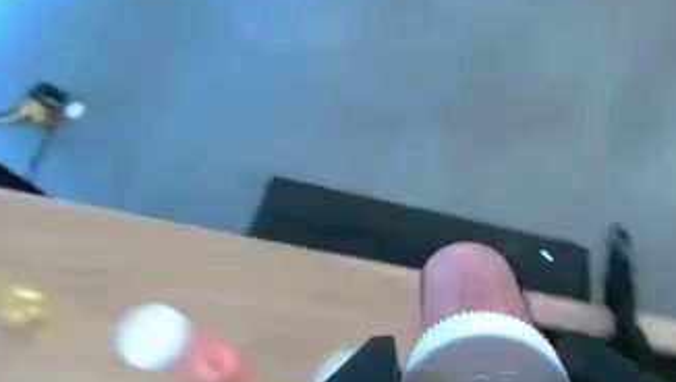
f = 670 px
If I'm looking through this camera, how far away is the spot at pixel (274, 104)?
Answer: 1647 mm
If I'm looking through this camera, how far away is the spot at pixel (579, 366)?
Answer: 88 mm
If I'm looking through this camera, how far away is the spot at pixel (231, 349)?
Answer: 329 mm
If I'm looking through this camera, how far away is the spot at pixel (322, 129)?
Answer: 1571 mm
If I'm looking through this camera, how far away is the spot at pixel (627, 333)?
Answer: 380 mm
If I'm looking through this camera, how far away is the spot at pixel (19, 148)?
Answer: 1821 mm
